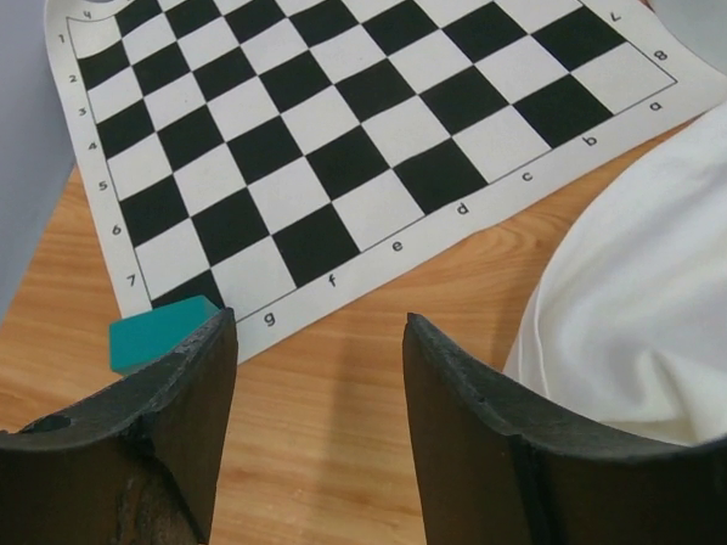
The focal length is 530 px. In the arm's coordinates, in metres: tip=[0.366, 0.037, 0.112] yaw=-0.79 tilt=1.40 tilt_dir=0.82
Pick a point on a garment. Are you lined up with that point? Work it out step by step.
Garment: pixel (671, 343)
Spot straight below the gripper: (376, 407)
Offset right in the image: about 0.107 m
Offset up in the image: about 0.003 m
Image right, in the arm's axes = (cos(yaw), sin(yaw)) = (cos(-0.79), sin(-0.79)) = (0.704, -0.710)
Image up, in the arm's axes = (-sin(yaw), cos(yaw)) = (0.710, 0.704)
Move = offset right * image right + offset up * image up = 0.107 * (0.704, -0.710) + 0.003 * (0.710, 0.704) = (0.077, -0.074) m
Goal = tip + move = (0.366, 0.037) + (0.077, -0.074) = (0.443, -0.037) m
Distance to move = sqrt(0.077^2 + (-0.074)^2) = 0.107 m
Lined up (within 0.02 m)? 0.107 >= 0.02, so no
